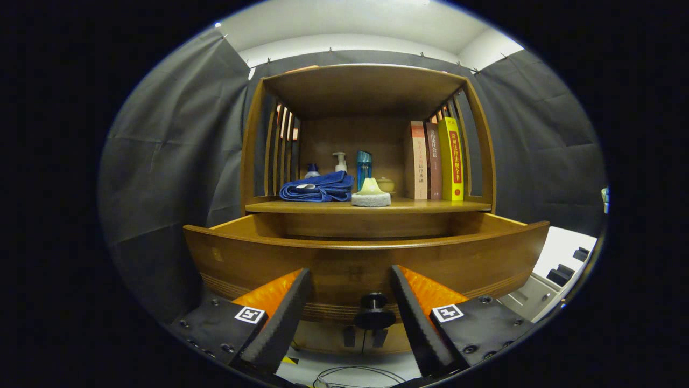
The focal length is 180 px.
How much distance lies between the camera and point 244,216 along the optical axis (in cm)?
34.8

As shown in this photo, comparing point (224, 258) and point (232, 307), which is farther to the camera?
point (224, 258)

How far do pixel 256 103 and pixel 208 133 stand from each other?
0.77 meters

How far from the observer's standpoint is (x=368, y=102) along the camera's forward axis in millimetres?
545

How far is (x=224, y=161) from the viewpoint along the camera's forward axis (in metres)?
0.90

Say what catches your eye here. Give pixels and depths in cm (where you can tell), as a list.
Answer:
- black drawer knob (372,312)
- wooden cabinet (366,86): 43.4 cm
- small jar (386,185): 60.0 cm
- counter (420,206): 33.5 cm

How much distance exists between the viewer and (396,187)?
686mm

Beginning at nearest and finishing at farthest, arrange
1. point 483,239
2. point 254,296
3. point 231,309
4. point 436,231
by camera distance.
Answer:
point 231,309 → point 254,296 → point 483,239 → point 436,231

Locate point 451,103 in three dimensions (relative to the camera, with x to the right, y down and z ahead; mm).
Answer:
(353, -386, 441)

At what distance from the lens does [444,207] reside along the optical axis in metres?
0.32

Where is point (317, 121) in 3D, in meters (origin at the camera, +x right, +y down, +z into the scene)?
(-0.142, -0.398, 0.687)

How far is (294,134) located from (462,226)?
2.291 ft

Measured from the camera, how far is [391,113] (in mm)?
629

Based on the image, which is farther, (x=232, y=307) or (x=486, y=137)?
(x=486, y=137)

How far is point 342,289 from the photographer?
0.16m

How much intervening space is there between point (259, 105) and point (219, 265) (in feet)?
1.42

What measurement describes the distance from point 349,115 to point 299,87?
283 mm

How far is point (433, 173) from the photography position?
1.630 ft
